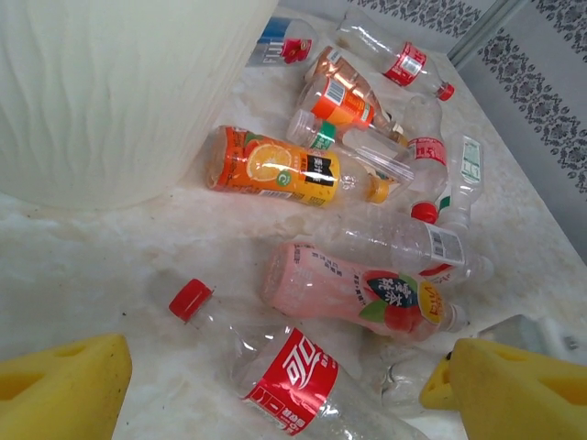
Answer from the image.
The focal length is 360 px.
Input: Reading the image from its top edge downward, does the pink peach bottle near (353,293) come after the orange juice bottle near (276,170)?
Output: yes
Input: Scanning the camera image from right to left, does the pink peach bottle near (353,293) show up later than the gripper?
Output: no
